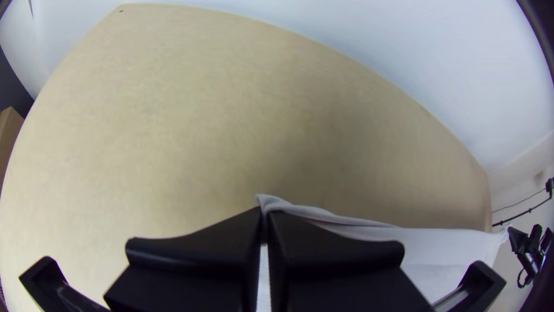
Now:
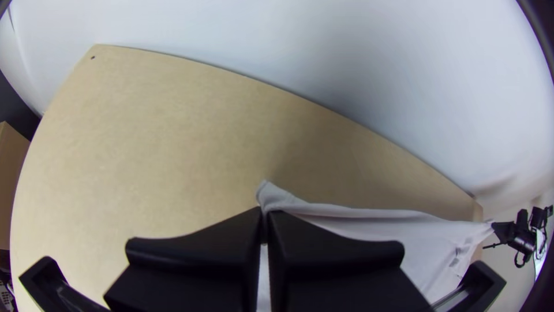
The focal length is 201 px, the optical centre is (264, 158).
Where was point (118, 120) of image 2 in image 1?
[148, 39]
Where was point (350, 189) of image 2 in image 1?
[350, 96]
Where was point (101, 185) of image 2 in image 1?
[125, 79]
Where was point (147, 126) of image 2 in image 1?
[174, 41]
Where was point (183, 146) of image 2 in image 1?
[205, 51]
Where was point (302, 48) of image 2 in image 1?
out of view
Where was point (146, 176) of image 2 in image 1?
[170, 69]
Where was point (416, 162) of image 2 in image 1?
[410, 99]
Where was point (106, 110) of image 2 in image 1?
[136, 35]
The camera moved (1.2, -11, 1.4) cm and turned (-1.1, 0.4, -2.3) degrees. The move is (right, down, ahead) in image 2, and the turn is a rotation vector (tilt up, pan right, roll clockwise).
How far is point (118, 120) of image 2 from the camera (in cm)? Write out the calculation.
In image 1: (148, 39)
Lens distortion: too large to triangulate
Depth ≈ 15.5 cm
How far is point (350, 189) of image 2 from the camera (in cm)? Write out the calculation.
In image 1: (350, 96)
Lens distortion: too large to triangulate
Depth ≈ 20.5 cm
